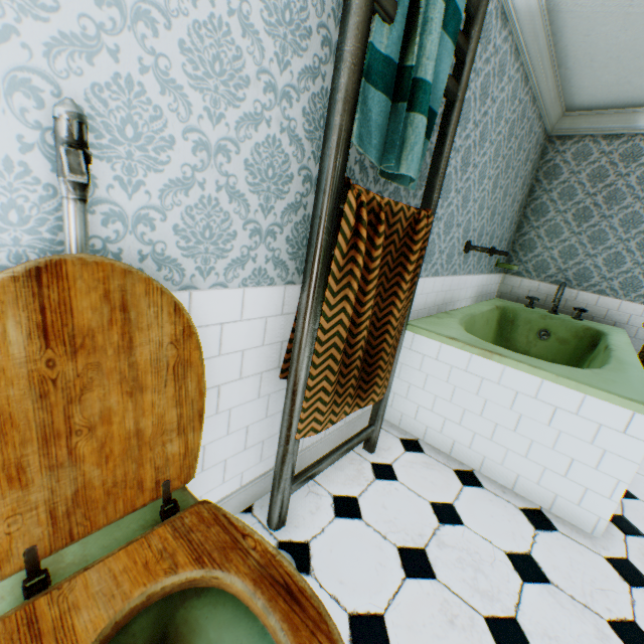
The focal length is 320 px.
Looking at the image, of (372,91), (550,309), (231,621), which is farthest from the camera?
(550,309)

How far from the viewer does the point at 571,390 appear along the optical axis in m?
1.84

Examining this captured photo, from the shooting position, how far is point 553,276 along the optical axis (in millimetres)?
4242

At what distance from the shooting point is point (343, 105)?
1041mm

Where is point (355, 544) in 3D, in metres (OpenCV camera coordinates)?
(0.16, 1.08, 1.56)

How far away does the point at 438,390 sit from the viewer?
2350 millimetres

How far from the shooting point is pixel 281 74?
1070 millimetres

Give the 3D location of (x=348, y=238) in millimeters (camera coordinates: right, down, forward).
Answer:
(101, -314, 1220)

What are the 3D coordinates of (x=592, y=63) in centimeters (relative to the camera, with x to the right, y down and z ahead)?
(244, -233, 291)

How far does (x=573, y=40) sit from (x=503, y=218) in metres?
1.56

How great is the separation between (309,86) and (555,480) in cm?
245

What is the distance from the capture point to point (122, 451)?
851 mm

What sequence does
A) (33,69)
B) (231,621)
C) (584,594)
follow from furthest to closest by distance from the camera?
1. (584,594)
2. (231,621)
3. (33,69)

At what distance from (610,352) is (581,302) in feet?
5.66

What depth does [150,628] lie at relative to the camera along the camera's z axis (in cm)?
88

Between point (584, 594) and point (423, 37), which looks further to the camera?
point (584, 594)

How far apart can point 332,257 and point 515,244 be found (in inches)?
166

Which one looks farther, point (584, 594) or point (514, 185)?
point (514, 185)

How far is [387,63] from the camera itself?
3.79ft

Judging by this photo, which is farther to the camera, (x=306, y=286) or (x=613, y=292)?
(x=613, y=292)

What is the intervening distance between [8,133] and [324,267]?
870mm

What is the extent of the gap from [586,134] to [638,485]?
384 cm

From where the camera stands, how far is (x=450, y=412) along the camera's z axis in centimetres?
231
